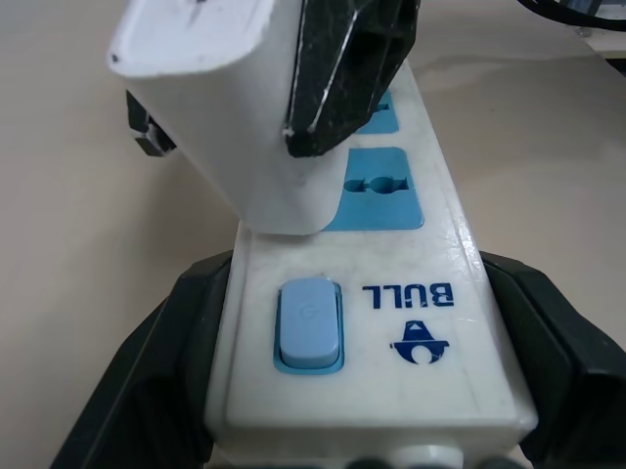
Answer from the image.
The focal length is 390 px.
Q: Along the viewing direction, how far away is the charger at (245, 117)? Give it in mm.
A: About 53 millimetres.
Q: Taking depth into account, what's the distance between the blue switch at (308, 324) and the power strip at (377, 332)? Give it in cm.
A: About 1.3 centimetres.
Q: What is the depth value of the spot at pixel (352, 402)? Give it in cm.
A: About 6.5 centimetres.
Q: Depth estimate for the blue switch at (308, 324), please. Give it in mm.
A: About 70 millimetres.
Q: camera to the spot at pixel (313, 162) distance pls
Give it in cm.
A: About 7.0 centimetres.
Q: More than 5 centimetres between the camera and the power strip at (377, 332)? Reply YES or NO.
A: YES.
